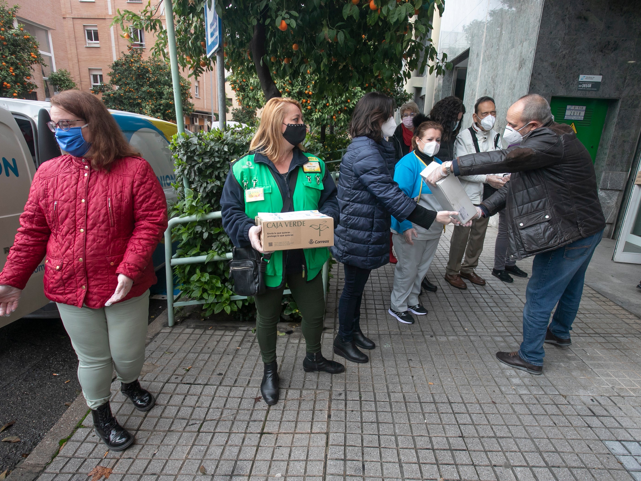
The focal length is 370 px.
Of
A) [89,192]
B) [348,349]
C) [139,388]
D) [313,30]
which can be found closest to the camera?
[89,192]

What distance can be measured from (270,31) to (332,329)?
10.4ft

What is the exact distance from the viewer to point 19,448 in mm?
2443

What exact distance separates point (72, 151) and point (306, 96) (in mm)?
7400

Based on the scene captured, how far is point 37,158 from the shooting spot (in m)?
3.26

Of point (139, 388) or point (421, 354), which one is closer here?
point (139, 388)

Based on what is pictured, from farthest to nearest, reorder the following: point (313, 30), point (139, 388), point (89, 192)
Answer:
point (313, 30) > point (139, 388) > point (89, 192)

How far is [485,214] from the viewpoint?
3.26 m

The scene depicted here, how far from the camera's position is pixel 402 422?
2392mm

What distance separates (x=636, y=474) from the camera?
2.04 m

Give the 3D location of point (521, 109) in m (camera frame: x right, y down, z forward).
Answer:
(1.44, -0.94, 2.66)

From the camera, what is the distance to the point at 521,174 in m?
2.70

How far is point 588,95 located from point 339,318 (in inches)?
231

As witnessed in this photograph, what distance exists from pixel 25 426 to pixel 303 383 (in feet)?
6.39

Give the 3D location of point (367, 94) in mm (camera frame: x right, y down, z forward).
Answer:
(348, -1076, 2755)

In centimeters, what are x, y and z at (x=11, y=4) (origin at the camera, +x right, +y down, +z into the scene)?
(-1772, -1355, 2167)

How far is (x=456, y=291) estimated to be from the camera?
14.8 ft

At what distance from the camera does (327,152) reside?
6.09 m

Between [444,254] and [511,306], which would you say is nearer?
[511,306]

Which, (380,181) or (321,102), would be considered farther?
(321,102)

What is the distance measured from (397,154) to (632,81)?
4.26 meters

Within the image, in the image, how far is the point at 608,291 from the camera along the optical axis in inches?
177

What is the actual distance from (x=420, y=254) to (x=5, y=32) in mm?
14805
